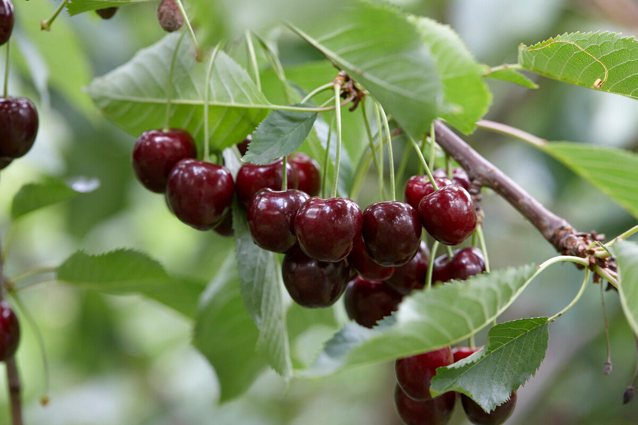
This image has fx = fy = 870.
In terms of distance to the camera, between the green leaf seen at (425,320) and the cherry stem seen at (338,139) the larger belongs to the cherry stem.
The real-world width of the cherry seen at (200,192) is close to 25mm.
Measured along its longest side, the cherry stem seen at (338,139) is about 39mm.
